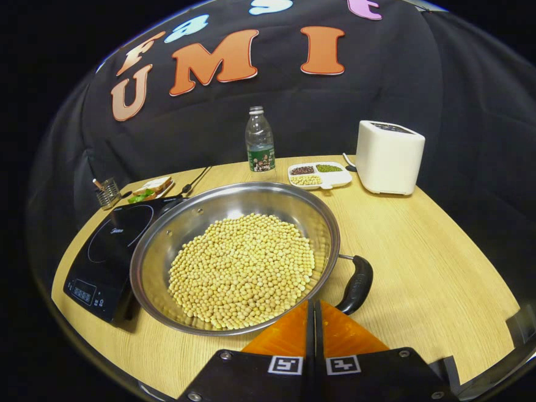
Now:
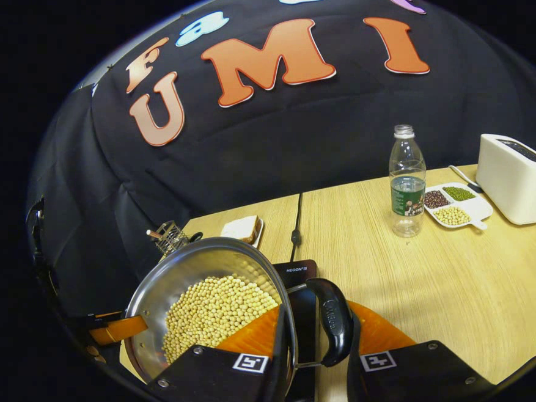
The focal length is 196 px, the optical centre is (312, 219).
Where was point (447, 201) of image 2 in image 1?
[312, 172]
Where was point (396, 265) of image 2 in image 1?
hidden
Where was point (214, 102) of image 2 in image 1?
[167, 91]
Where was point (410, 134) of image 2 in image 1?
[260, 111]
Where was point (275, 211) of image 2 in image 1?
[187, 176]
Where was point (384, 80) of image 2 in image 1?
[297, 79]
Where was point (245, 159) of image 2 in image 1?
[177, 137]
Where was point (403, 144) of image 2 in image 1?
[254, 118]
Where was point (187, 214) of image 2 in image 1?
[127, 180]
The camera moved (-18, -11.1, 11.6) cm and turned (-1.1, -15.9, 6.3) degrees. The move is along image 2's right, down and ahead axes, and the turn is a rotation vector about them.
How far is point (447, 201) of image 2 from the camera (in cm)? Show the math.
In image 1: (312, 172)
Lens distortion: too large to triangulate
Estimated depth ~ 35.7 cm
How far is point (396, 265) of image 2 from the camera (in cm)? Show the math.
In image 1: hidden, so can't triangulate
Estimated depth ~ 29.6 cm
